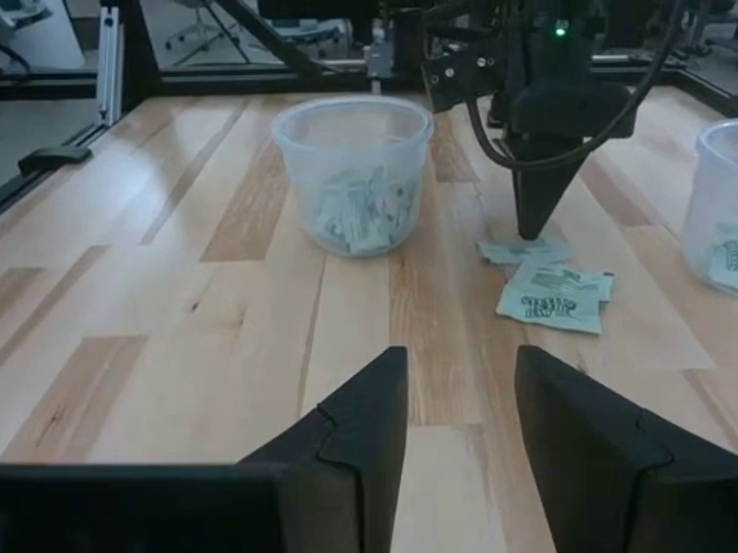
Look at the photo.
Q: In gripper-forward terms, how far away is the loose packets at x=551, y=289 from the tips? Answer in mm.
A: Around 201 mm
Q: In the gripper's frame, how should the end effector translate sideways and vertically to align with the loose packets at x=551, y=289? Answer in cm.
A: 7.6 cm right, 6.3 cm down
